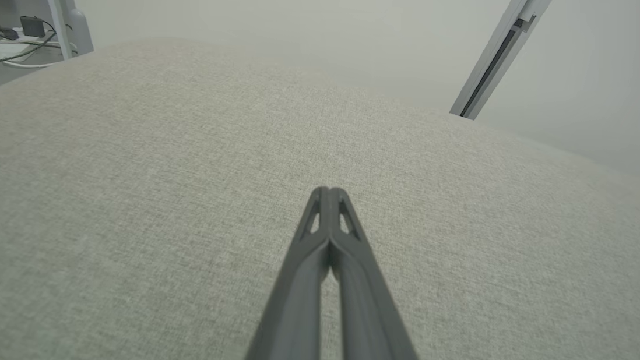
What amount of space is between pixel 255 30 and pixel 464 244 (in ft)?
2.21

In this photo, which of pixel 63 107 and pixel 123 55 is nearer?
pixel 63 107

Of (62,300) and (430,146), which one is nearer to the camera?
(62,300)

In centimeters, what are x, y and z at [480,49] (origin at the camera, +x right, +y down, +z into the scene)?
(35.4, -28.9, 60.3)

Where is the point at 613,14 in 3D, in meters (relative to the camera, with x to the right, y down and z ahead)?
(0.594, -0.337, 0.511)

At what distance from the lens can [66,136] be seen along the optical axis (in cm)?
20.9

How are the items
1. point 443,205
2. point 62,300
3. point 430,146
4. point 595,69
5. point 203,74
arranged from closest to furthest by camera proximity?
1. point 62,300
2. point 443,205
3. point 430,146
4. point 203,74
5. point 595,69

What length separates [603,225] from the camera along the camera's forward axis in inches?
9.89

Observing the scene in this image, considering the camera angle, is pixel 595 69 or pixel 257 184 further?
pixel 595 69

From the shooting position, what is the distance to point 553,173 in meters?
0.31

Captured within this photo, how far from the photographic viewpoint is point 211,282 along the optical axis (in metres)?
0.15

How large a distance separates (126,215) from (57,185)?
5.1 centimetres

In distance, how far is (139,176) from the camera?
19.1 cm

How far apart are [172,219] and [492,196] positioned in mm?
253

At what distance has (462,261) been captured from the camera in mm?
188

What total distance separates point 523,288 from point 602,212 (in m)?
0.18

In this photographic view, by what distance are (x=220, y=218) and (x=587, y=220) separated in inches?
12.77

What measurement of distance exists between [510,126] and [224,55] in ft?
2.24

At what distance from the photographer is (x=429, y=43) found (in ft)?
2.02

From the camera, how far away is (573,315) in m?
0.17

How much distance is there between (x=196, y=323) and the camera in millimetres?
135

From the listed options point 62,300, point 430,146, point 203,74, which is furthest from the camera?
point 203,74

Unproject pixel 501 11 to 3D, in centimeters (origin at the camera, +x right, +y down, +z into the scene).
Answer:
(37.4, -34.7, 55.4)
